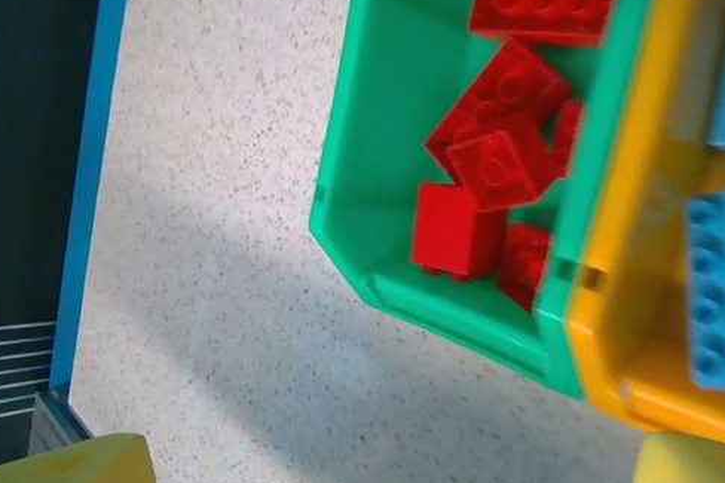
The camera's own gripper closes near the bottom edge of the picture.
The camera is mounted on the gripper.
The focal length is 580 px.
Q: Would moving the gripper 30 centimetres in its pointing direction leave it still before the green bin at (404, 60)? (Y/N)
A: N
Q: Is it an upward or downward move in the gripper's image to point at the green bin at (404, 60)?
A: up
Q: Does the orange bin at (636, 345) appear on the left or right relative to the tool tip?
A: right
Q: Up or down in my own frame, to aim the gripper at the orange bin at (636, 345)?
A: down
